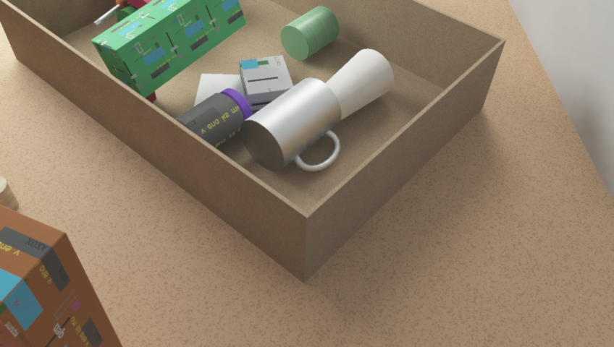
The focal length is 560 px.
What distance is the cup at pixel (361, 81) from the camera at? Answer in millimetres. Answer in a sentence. It's roughly 761 mm from the lens.
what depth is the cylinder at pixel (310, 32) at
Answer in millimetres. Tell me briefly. 850 mm from the camera.
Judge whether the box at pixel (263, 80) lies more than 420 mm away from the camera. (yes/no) Yes.
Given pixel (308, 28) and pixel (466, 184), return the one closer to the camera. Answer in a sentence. Pixel (466, 184) is the nearer one.
